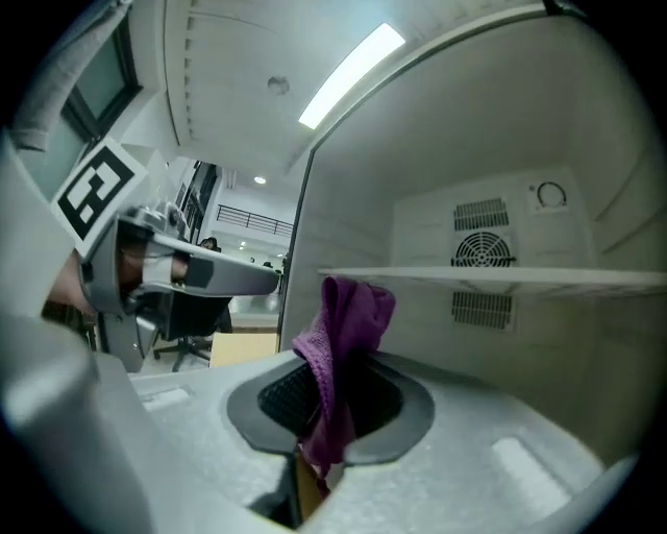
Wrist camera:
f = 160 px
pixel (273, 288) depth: 142mm.
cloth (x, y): (338, 365)
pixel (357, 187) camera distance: 266mm.
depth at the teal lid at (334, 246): Not visible.
